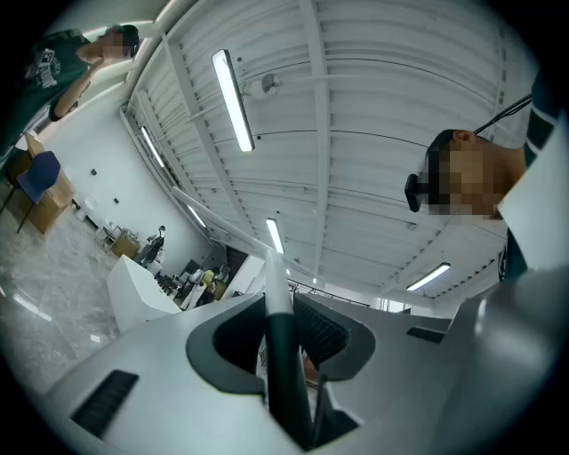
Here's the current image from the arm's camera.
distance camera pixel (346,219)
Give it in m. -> It's 1.999 metres away.
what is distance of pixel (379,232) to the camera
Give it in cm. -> Roughly 186.4 centimetres.
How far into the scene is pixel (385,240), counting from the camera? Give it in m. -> Maybe 1.920 metres.
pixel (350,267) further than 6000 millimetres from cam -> No.
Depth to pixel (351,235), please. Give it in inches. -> Its depth is about 86.8 inches.
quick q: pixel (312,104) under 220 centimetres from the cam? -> Yes.
